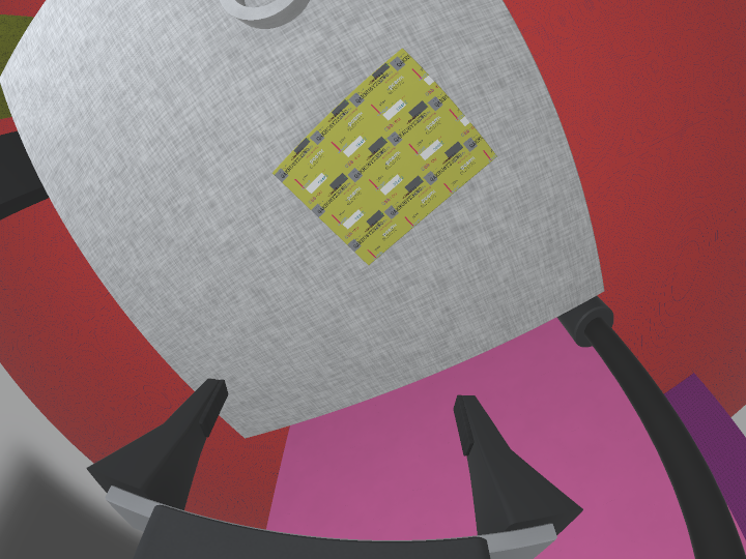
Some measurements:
Operator: Give me the fingertip distance to the box near (384, 157). Answer in centimeters. Digits only.
Robot: 28.0
Operator: Give me the fingertip distance to the surface at (453, 306). Answer in centimeters. Digits only.
Robot: 40.8
Operator: Give me the fingertip distance to the surface at (439, 304). Answer in centimeters. Digits only.
Robot: 40.0
